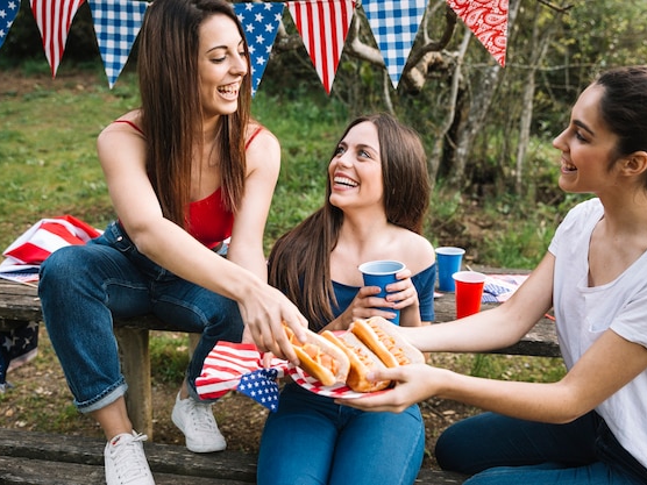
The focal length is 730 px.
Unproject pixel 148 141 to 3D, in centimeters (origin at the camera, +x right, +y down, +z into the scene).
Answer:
(-63, -36, 262)

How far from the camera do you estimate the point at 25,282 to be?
10.1 feet

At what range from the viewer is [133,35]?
3.35 metres

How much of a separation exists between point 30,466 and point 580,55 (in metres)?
6.81

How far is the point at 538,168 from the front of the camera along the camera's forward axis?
22.9 feet

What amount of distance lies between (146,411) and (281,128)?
6.35 metres

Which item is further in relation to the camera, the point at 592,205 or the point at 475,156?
the point at 475,156

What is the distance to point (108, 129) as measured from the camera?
2.63 meters

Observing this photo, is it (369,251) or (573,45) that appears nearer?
(369,251)

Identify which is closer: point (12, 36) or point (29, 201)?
point (29, 201)

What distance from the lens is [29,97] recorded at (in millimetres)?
12323

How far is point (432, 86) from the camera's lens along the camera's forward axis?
22.8 ft

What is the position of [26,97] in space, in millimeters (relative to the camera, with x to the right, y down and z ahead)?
(-4999, -2446, 12301)

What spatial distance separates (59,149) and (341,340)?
25.6 ft

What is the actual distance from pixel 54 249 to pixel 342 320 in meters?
1.48

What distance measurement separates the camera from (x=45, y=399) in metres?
3.92

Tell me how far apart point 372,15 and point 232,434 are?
206cm

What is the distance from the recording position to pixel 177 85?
101 inches

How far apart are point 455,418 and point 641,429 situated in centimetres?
185

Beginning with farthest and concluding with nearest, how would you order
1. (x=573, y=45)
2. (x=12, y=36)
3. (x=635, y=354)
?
(x=12, y=36) > (x=573, y=45) > (x=635, y=354)

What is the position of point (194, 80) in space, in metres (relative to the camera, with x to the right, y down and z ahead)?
(-0.45, -0.57, 2.57)

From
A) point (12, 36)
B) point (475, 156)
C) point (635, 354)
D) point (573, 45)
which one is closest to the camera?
point (635, 354)

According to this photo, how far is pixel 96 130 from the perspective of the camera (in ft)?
32.6
